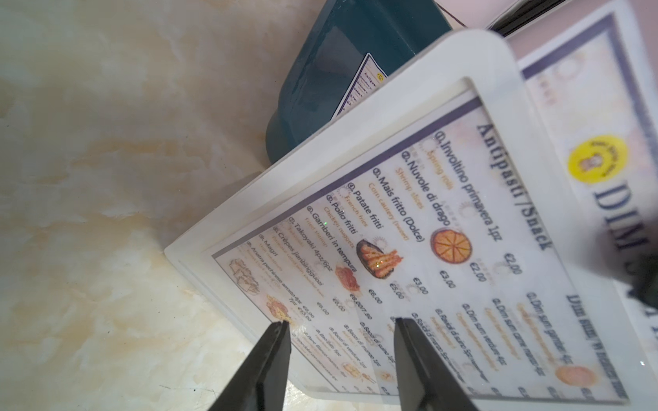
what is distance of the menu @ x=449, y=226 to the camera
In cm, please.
Roughly 9.3cm from the viewpoint.
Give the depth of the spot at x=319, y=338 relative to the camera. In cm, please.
It's roughly 15.3cm from the lens.
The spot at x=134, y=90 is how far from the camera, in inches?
Its depth is about 7.8in.
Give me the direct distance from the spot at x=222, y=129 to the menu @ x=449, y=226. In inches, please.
The distance is about 8.1in.
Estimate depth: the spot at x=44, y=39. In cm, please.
It's roughly 17.2cm from the lens.
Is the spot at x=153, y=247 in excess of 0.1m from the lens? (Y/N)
Y
